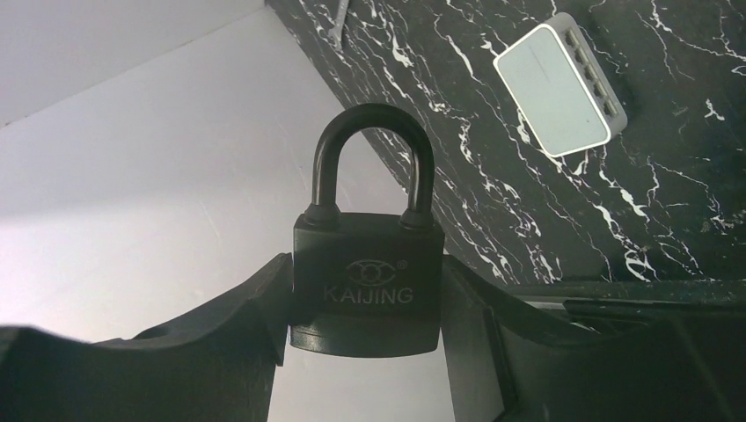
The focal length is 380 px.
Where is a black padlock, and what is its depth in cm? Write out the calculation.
Location: (366, 255)
Endpoints: (364, 357), (373, 104)
Size in the image = sqrt((373 - 364)**2 + (357 - 104)**2) = 253 px
Physical size ~ 8.8 cm
Distance from the camera = focal length * physical size / size in the image = 380 * 8.8 / 253 = 13.2 cm
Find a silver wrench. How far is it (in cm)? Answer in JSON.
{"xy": [335, 32], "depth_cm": 58.1}
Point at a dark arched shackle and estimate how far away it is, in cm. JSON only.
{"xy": [366, 116], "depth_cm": 12.2}
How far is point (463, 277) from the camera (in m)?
0.114
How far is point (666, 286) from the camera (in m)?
0.351
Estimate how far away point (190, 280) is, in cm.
67.3
